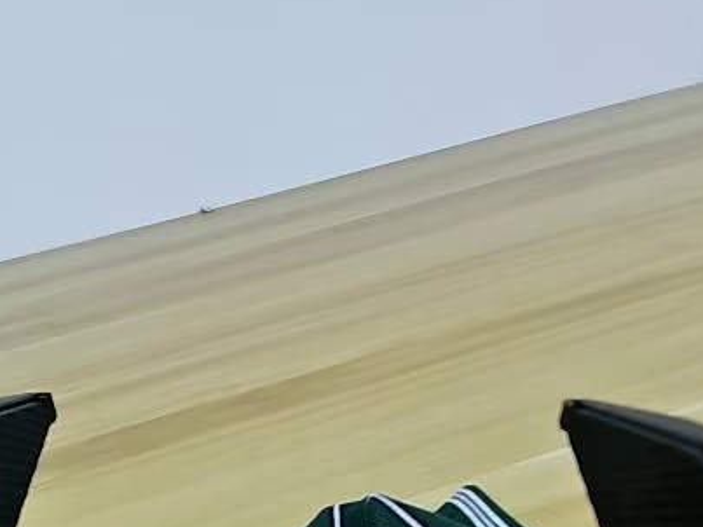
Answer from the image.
Identify the one closer to the camera: pixel (61, 332) or pixel (299, 370).

pixel (299, 370)

Checking: how far is pixel (655, 276) from my camera right now in mm?

389

Would you say pixel (107, 288) sits under 1000 mm away from the camera?

yes

Verify: pixel (480, 224) has smaller depth from the camera than pixel (77, 459).

no

Need depth of pixel (470, 515) from the camera. Measure in mm.

208

Give the 3D distance separating pixel (107, 288) and pixel (480, 224). Measure in mm.

384

